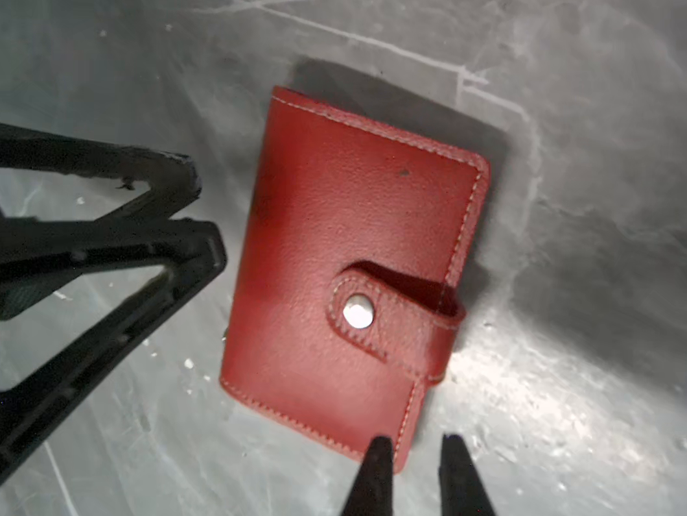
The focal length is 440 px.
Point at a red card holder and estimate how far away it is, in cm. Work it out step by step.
Pixel: (369, 198)
Edges: (322, 442), (383, 124)
Apparent span = √((383 - 322)² + (442 - 124)²) = 324 px
Real span ≈ 10.1 cm
Depth = focal length · real span / apparent span = 440 · 10.1 / 324 = 13.7 cm
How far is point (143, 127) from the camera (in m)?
0.185
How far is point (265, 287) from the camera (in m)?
0.144
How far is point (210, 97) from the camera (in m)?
0.169
